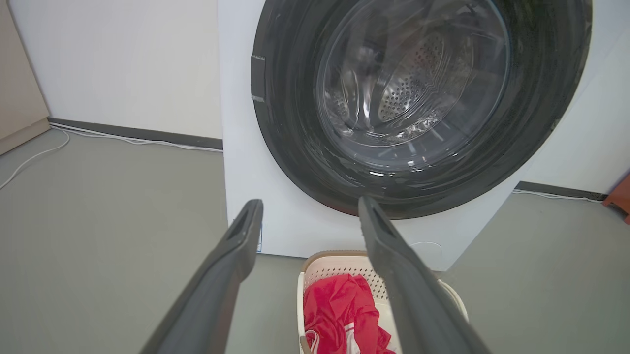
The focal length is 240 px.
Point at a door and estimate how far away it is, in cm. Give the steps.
Location: (281, 128)
Endpoints: (256, 109), (565, 109)
Apparent size = 565 − 256 = 309 px
Real size ≈ 50.4 cm
Distance from the camera = focal length × real size ÷ apparent size = 240 × 50.4 ÷ 309 = 39.1 cm
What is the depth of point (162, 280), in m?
0.565
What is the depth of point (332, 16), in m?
0.333
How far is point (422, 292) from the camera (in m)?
0.063
